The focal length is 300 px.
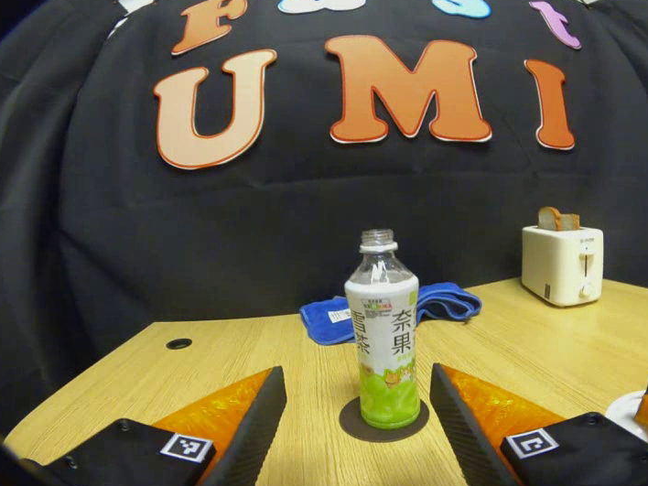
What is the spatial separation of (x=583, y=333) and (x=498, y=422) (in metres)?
0.392

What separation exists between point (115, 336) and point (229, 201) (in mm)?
528

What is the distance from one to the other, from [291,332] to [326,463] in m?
0.332

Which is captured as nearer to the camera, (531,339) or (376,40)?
(531,339)

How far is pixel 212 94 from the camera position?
0.526m

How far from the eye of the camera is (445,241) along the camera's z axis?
1.905ft

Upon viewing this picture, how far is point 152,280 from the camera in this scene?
581 millimetres

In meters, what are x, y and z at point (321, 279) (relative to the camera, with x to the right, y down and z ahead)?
(-0.005, 0.085, 0.592)

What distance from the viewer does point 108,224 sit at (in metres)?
0.551

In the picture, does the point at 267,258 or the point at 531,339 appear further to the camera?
the point at 267,258

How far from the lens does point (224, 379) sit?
345mm

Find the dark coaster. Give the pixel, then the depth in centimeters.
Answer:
(353, 422), 23.5 centimeters

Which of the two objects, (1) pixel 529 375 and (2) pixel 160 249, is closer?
(1) pixel 529 375

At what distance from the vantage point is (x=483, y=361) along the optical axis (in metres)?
0.304

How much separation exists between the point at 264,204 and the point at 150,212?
0.261 m

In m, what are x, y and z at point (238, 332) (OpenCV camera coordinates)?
(-0.166, 0.192, 0.519)

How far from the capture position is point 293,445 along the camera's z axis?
0.685 ft

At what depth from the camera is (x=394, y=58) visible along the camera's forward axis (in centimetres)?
50.2
